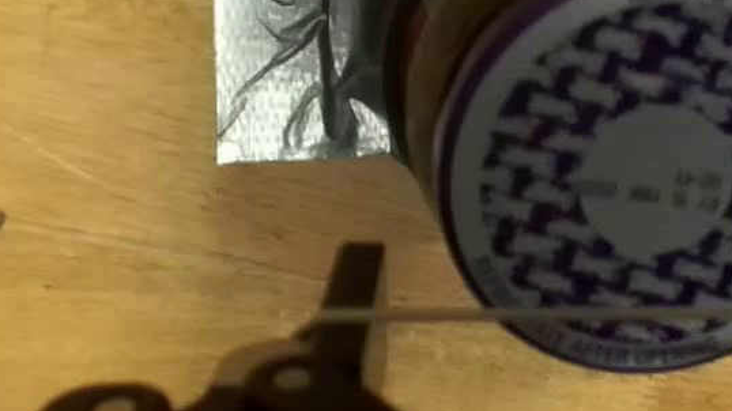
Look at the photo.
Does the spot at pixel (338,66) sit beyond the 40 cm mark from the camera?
No.
